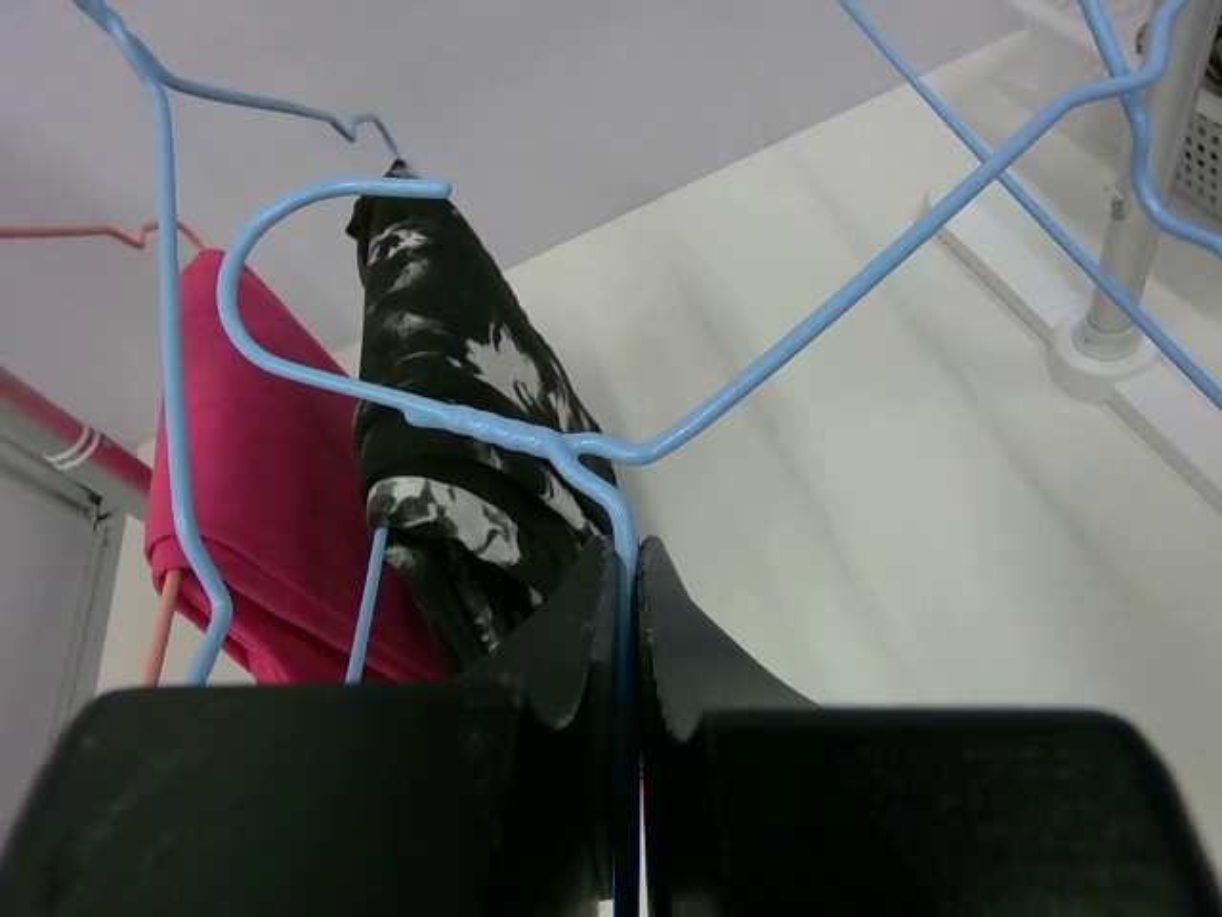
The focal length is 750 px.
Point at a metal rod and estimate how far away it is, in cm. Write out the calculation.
Location: (79, 449)
Endpoints: (55, 468), (83, 425)
Span in the image = sqrt((83 - 55)^2 + (468 - 425)^2) = 51 px
Actual span ≈ 2.3 cm
Depth = focal length * actual span / span in the image = 750 * 2.3 / 51 = 33.8 cm
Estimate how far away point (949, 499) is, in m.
0.455
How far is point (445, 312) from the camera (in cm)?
30.2
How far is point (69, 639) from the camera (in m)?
0.680
